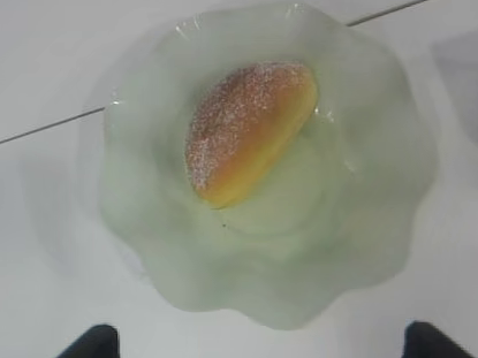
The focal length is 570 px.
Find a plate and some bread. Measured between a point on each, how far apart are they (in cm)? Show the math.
Plate: pixel (158, 269), depth ≈ 36.1 cm
Bread: pixel (249, 130), depth ≈ 36.1 cm
Gap in the image plane ≈ 10.6 cm
Depth gap = 36.1 - 36.1 = 0.0 cm
Distance = sqrt(gap in the image plane^2 + depth gap^2) = sqrt(10.6^2 + 0.0^2) = 10.6 cm
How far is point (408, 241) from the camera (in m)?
0.36
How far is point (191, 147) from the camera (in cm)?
37.7
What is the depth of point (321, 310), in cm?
34.7
